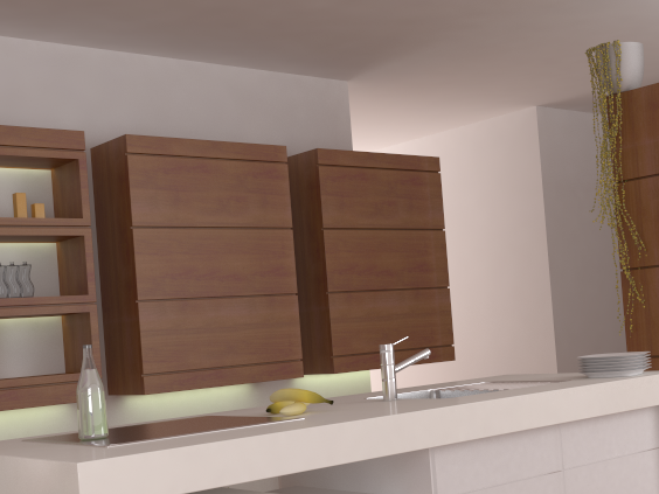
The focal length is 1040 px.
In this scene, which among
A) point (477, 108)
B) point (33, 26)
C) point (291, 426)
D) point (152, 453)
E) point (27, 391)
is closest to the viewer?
point (152, 453)

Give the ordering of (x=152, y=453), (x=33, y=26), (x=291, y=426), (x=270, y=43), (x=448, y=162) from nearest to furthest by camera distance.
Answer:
(x=152, y=453) < (x=291, y=426) < (x=33, y=26) < (x=270, y=43) < (x=448, y=162)

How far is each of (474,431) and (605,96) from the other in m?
2.39

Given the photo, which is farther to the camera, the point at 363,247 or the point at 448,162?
the point at 448,162

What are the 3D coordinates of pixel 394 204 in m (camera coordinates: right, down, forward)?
(0.37, -0.24, 5.84)

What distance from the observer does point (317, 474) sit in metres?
3.12

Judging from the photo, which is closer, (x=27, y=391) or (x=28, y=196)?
(x=27, y=391)

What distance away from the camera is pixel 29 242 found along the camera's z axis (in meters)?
4.85

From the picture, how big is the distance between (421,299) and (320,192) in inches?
35.1

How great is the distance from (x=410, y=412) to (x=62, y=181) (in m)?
2.74

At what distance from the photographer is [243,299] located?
516cm

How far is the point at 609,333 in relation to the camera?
751 cm

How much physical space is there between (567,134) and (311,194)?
2.65 meters

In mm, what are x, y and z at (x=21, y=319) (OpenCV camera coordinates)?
(-1384, 331, 4785)

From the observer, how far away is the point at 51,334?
486 cm

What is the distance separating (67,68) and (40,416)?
5.46 ft

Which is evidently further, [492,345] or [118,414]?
[492,345]

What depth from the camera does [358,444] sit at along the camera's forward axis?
251 centimetres

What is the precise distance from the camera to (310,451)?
7.95 ft

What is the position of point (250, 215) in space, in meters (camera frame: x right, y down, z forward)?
(-0.39, -0.16, 5.25)

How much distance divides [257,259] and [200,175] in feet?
1.66

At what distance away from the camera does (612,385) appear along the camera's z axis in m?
3.15

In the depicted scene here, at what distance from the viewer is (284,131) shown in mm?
5898
